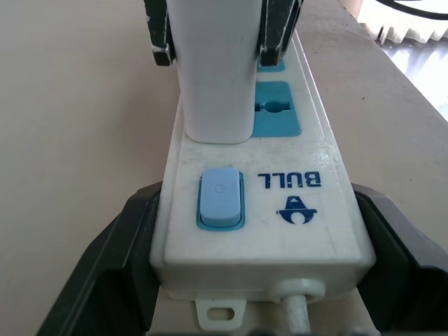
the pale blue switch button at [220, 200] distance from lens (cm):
7.6
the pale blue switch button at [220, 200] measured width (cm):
1.1
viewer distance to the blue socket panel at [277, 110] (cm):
10.9
